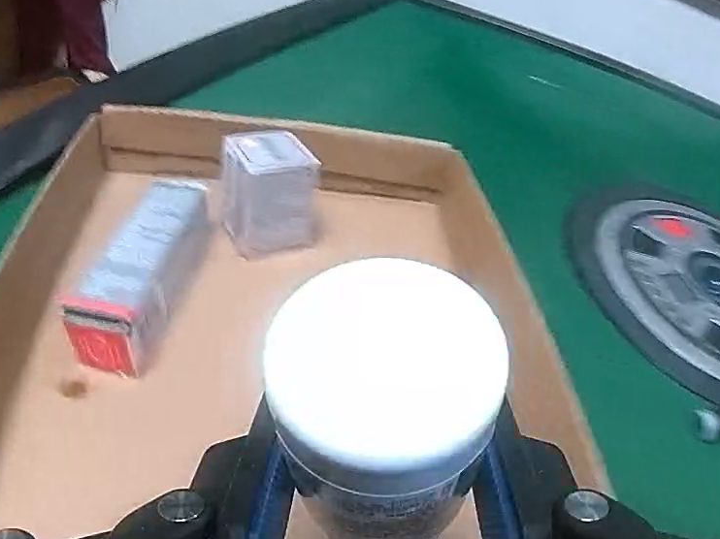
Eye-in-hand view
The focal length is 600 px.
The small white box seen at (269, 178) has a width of 4.0 centimetres.
